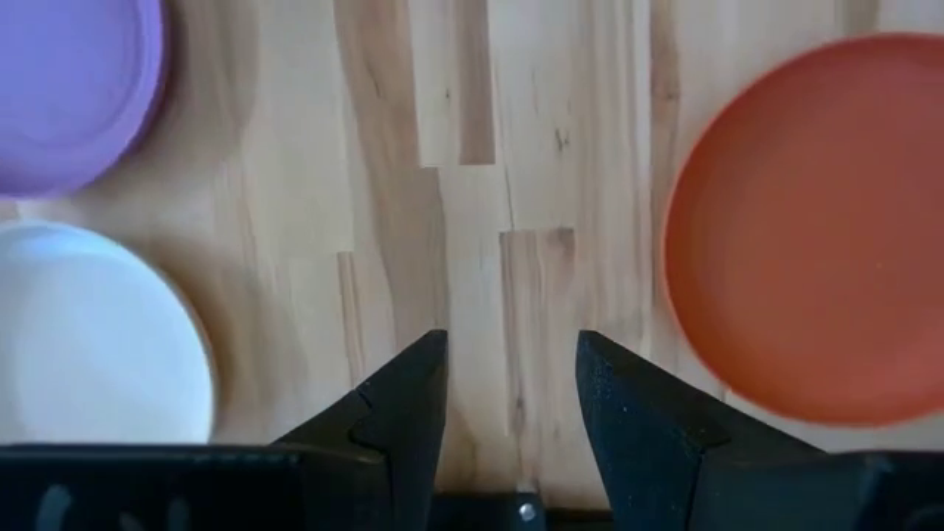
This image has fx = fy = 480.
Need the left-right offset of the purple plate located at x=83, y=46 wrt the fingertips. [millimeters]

Left 245 millimeters.

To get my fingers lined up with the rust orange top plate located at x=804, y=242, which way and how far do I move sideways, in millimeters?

Right 172 millimeters.

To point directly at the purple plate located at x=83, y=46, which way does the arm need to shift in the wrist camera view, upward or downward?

Up.

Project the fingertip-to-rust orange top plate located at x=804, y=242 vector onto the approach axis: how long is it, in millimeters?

About 155 millimeters.

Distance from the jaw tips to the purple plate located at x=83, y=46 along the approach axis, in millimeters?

About 214 millimeters.

